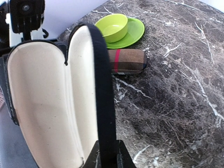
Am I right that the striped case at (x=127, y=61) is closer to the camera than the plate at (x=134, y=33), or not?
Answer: yes
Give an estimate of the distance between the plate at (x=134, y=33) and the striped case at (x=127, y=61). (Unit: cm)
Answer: 12.6
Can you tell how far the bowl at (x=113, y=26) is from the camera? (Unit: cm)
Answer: 37.2
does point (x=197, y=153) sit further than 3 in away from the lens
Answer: yes
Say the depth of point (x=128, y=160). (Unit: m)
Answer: 0.062
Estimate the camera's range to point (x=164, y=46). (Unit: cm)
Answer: 29.0
